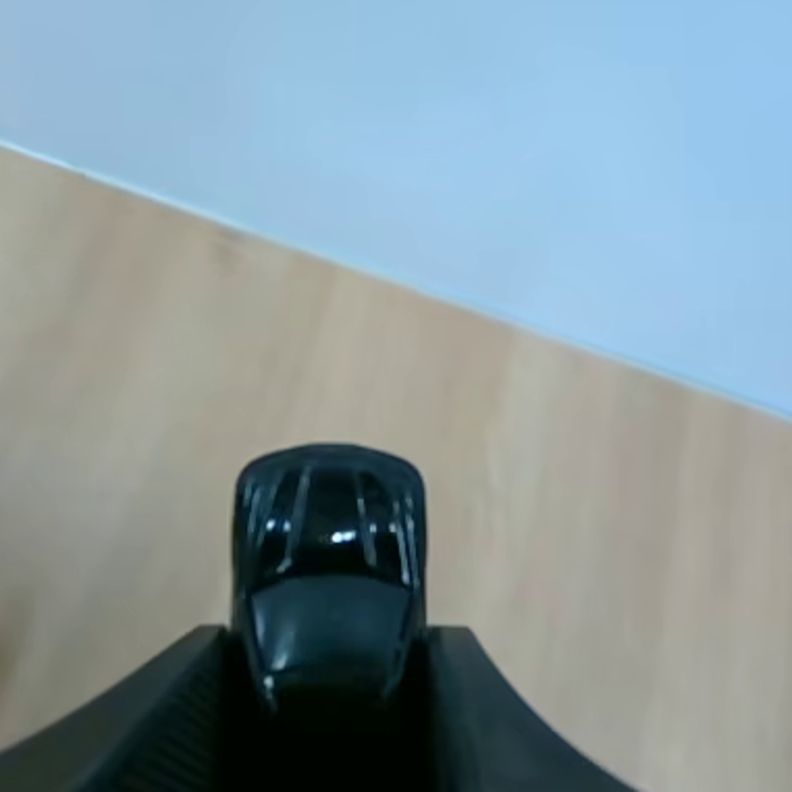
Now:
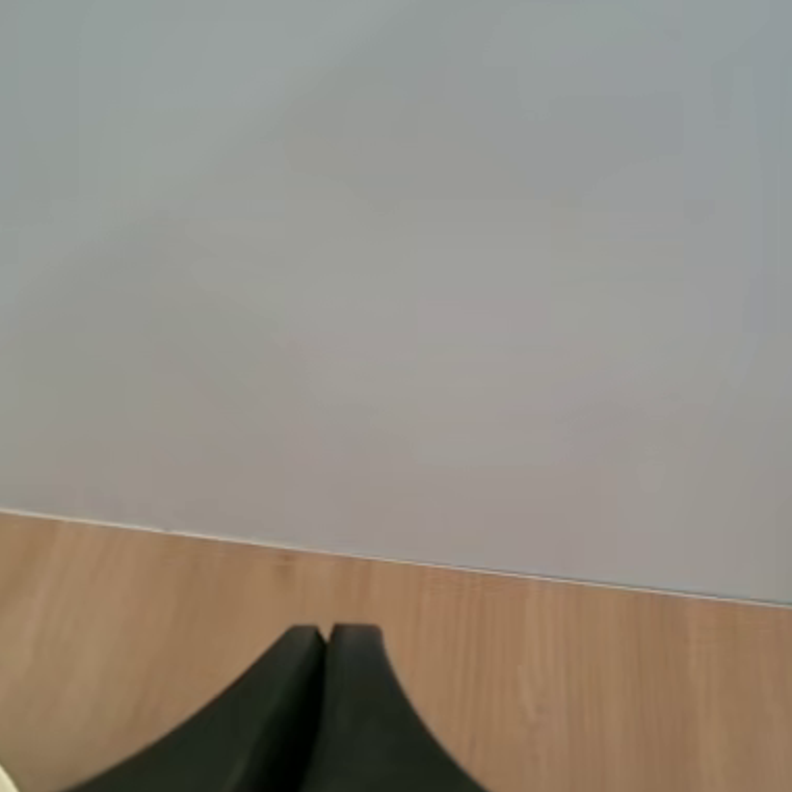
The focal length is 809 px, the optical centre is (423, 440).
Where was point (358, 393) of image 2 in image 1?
[382, 12]
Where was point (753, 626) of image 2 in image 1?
[757, 438]
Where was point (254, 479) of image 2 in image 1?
[207, 118]
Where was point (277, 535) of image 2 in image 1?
[222, 207]
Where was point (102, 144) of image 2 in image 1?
out of view
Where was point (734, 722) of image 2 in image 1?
[715, 535]
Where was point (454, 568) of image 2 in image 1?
[434, 297]
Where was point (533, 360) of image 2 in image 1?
[646, 14]
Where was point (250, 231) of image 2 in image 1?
out of view
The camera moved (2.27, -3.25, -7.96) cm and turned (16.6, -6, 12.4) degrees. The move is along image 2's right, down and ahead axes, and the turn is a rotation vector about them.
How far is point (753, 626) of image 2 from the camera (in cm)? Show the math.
Same point in image 1: (757, 438)
Lens distortion: small
Corrected for the turn = (757, 438) rotated by (-16.6, 6, -12.4) degrees = (890, 594)
Parallax in x = 890 - 753 = 137 px
Pixels from centre = 890 - 423 = 467 px
Depth = (focal length * move right - pixels from centre * move ahead) / parallax = (809 * 2.27 - 467 * (-7.96)) / 137 = (1836.43 - (-3717.32)) / 137 = 5553.75 / 137 = 40.5 cm
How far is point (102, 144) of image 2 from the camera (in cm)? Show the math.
Same point in image 1: out of view, so can't triangulate
Depth by eye ~ 27.7 cm
